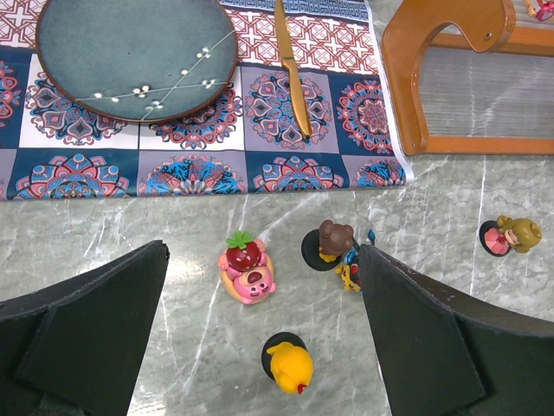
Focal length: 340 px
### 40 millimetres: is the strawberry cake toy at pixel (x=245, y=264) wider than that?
yes

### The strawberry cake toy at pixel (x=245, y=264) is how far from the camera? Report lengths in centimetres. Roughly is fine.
31 centimetres

